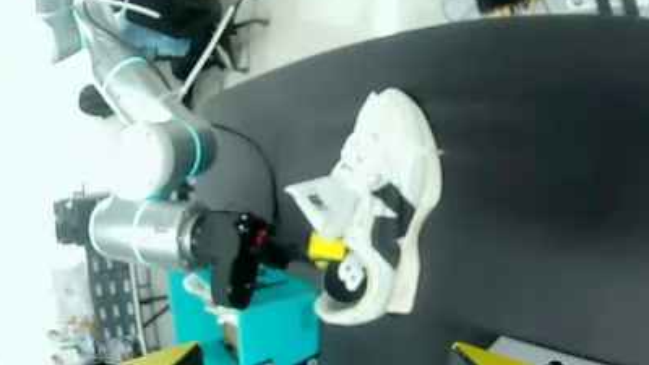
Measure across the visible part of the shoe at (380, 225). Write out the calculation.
Actual size ~ 27.4 cm
Edge pixels: (370, 319), (396, 90)
Size in the image = sqrt((396 - 370)**2 + (319 - 90)**2) = 230 px
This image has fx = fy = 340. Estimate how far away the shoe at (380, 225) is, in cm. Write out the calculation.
Depth = focal length * actual size / size in the image = 340 * 27.4 / 230 = 40.5 cm
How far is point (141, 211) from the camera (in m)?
0.409
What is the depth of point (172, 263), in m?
0.411
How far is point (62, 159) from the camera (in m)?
2.296
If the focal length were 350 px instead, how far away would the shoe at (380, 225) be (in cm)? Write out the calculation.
Depth = focal length * actual size / size in the image = 350 * 27.4 / 230 = 41.7 cm
